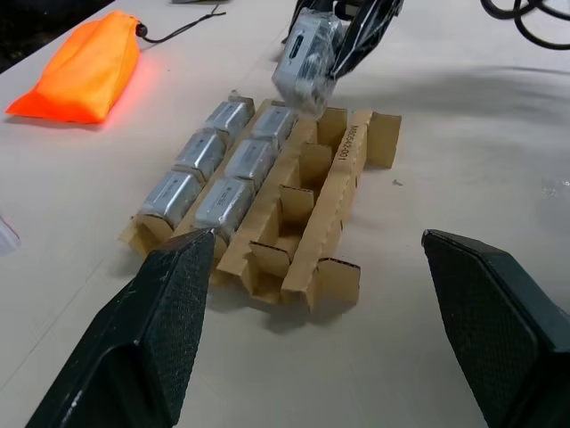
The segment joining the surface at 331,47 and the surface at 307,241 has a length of 11.0 centimeters.
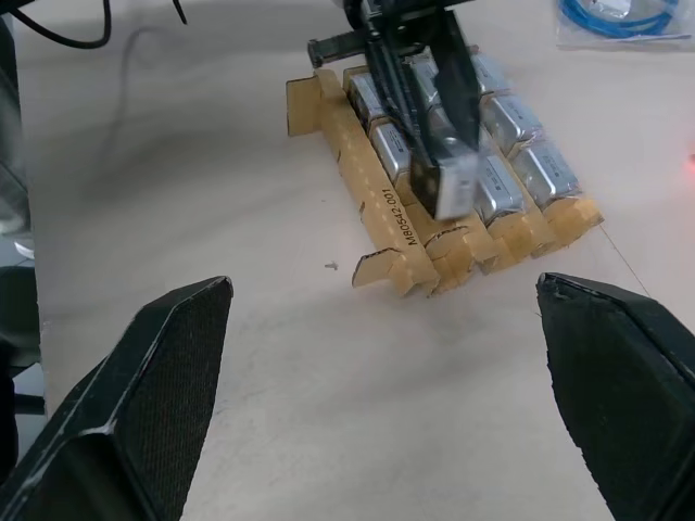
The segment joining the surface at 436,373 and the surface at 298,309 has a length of 9.4 centimeters.
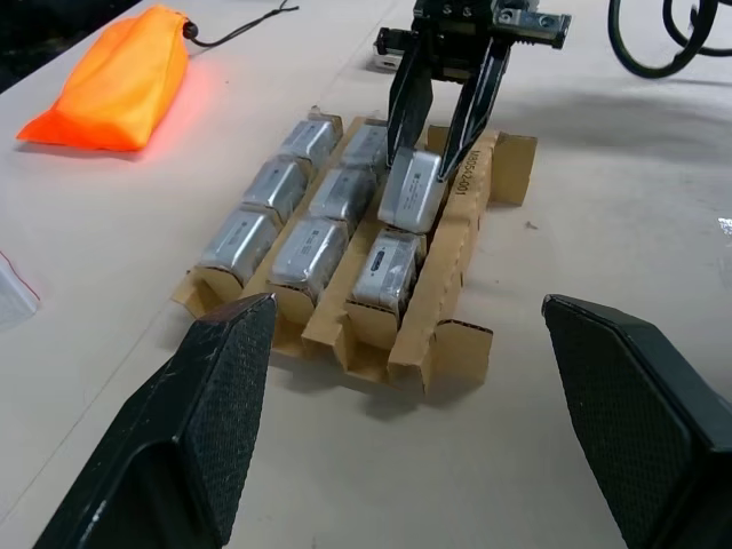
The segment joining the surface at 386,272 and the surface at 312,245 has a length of 4.2 centimeters.
